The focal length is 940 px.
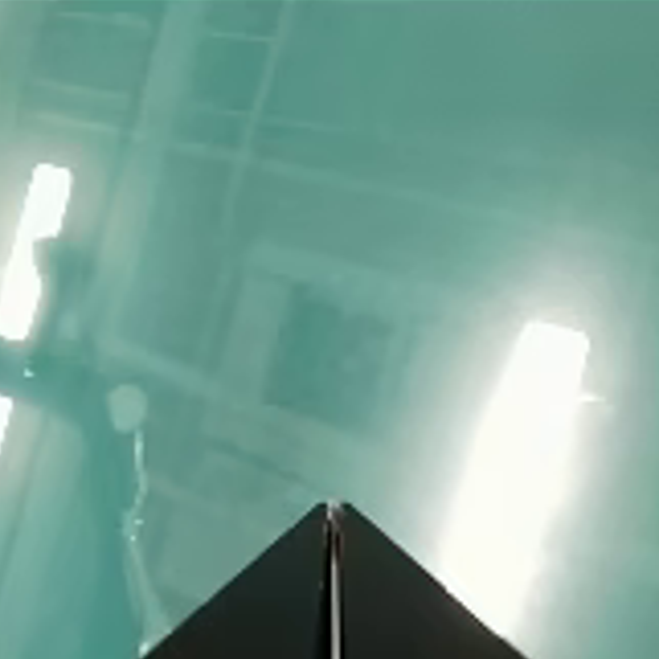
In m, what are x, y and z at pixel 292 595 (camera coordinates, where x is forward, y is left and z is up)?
(0.124, 0.005, -0.036)

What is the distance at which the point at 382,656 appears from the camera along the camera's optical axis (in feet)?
0.353

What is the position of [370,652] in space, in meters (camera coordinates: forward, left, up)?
(0.112, -0.005, -0.039)

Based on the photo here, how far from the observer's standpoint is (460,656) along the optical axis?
106 millimetres

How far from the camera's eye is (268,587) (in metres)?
0.126

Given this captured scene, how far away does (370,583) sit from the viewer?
12.9cm

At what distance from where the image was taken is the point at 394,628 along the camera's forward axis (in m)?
0.114

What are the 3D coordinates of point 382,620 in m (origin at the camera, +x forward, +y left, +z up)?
(0.117, -0.007, -0.037)

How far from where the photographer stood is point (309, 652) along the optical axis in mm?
121

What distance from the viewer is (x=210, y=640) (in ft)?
0.362

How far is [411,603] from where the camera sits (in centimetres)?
12.1

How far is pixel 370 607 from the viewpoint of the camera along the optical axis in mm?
121
